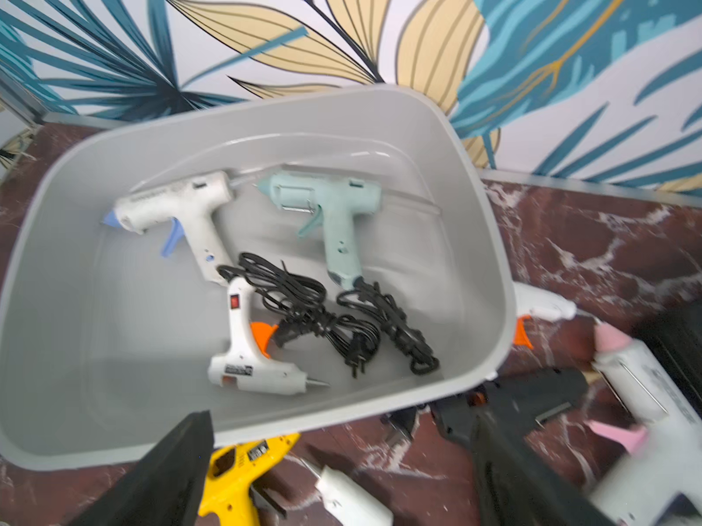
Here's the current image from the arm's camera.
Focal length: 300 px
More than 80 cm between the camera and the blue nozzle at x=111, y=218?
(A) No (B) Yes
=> A
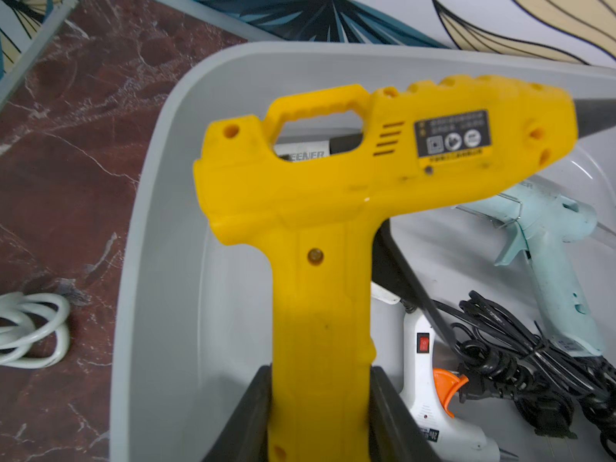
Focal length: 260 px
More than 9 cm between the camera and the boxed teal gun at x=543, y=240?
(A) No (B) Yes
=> B
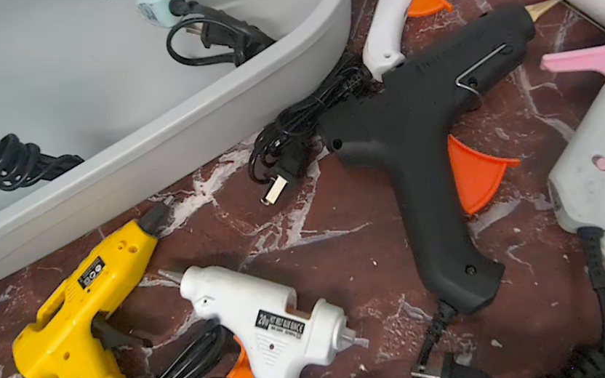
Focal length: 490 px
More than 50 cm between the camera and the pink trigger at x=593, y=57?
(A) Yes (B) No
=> B
